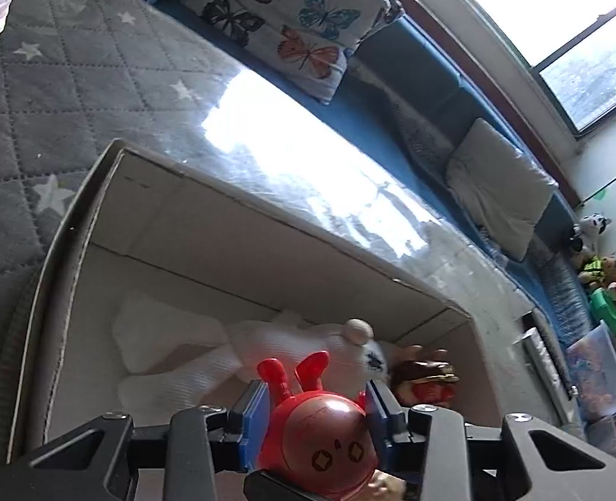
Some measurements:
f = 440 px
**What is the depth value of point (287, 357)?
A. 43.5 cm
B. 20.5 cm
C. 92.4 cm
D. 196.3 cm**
B.

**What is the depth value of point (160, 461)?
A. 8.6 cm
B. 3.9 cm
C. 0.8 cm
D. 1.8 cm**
A.

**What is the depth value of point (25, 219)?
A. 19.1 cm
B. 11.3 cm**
A.

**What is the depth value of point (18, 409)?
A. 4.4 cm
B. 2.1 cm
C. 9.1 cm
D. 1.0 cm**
C.

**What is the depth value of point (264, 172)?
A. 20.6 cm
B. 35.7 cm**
B.

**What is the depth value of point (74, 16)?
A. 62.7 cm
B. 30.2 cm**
B.

